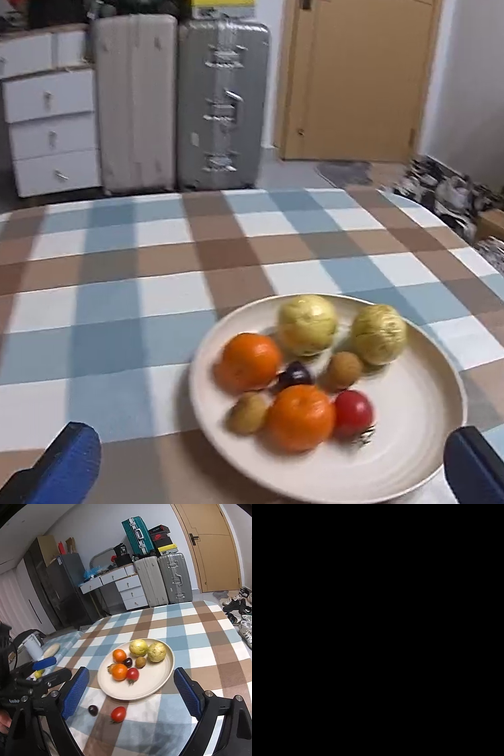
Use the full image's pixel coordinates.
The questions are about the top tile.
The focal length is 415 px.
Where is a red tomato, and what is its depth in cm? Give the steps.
Location: (353, 414)
Edge pixels: (353, 439), (354, 390)
Size in the image = sqrt((354 - 353)^2 + (439 - 390)^2) = 49 px
Real size: about 3.3 cm
Depth = focal length * real size / size in the image = 415 * 3.3 / 49 = 27.9 cm
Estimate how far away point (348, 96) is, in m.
2.106
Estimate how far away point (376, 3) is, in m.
1.767
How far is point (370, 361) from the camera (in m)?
0.317
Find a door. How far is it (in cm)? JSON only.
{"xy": [366, 21], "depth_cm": 183.0}
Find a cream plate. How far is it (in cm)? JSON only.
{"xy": [406, 444], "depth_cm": 27.1}
